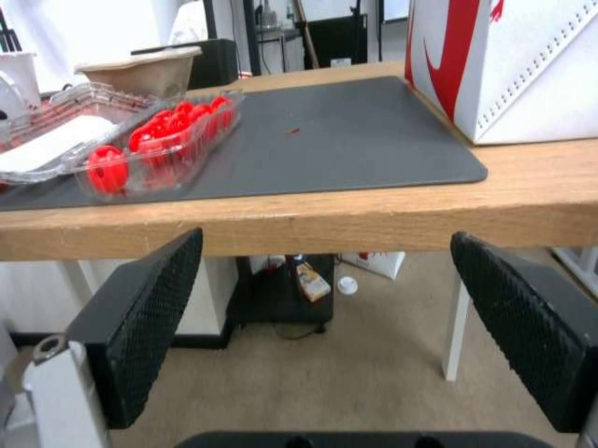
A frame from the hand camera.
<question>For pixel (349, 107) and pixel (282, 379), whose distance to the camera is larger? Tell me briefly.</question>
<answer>The more distant is pixel (282, 379).</answer>
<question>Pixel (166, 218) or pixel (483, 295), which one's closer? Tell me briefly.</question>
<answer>Pretty sure it's pixel (483, 295).</answer>
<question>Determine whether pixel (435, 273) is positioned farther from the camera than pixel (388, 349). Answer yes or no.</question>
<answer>Yes.</answer>
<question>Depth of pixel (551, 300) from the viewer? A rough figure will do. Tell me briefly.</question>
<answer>8 cm, roughly.</answer>
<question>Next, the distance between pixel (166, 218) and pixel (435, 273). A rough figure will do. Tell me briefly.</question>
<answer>I get 137 cm.</answer>
